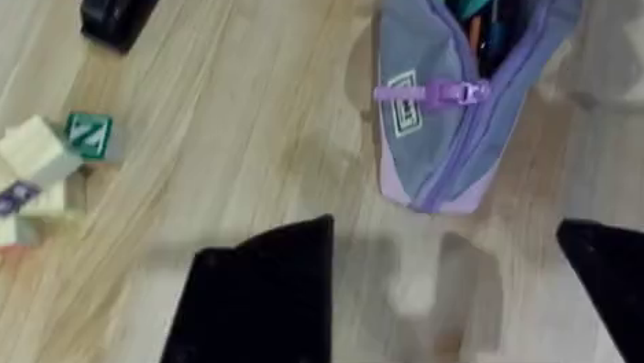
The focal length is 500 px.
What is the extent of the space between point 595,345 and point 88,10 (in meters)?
0.42

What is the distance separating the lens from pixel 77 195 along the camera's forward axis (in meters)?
0.34

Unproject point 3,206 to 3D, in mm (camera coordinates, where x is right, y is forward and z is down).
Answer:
(-194, 310, 16)

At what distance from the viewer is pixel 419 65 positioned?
312 millimetres

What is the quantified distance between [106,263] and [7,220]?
0.213 ft

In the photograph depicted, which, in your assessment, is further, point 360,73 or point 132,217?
point 360,73

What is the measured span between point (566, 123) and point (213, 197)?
0.27 m

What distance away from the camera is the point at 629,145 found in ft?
1.23

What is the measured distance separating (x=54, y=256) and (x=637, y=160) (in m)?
0.43

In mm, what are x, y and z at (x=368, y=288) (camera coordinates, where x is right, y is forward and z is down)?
(33, 346, 74)

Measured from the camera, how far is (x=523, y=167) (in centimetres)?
36.8

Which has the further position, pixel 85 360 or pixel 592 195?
pixel 592 195

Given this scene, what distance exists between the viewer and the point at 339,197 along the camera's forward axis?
14.16 inches

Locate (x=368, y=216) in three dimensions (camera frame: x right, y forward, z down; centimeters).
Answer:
(3.4, 35.7, 2.5)

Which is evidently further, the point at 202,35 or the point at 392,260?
the point at 202,35

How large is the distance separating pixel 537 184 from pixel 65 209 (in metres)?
0.33

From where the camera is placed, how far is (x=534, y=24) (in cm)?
30.4

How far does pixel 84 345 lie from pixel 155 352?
4.7cm

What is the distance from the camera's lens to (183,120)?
370 millimetres

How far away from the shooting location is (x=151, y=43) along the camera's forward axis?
1.254 feet

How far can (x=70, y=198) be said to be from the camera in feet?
1.09
